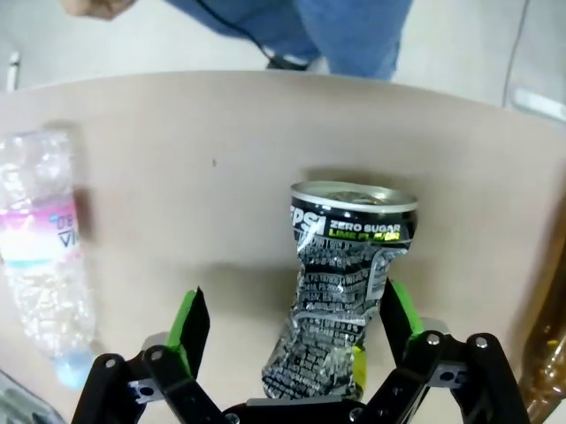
Operator: Depth reading at pixel (35, 274)? Tell me briefly.
Robot: Estimated at 14.7 centimeters.
Operator: distance from camera to pixel (308, 211)? Tell me briefly.
Robot: Estimated at 11.5 centimeters.
Operator: Is pixel (536, 299) less than 31 centimeters away from where the picture was taken?
Robot: Yes.
Operator: Depth to pixel (441, 135), please. Tell me briefly.
Robot: 13.6 centimeters from the camera.
Operator: What depth does the camera see pixel (494, 228) at? Tell me briefly.
Robot: Approximately 14.0 centimeters.
